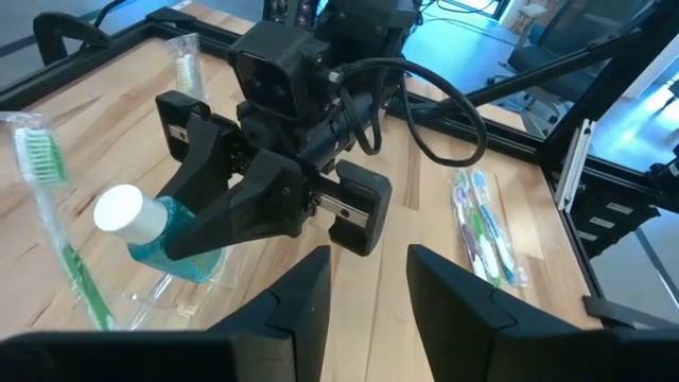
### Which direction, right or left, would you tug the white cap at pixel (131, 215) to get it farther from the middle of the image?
left

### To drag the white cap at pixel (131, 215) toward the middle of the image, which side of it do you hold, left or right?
right

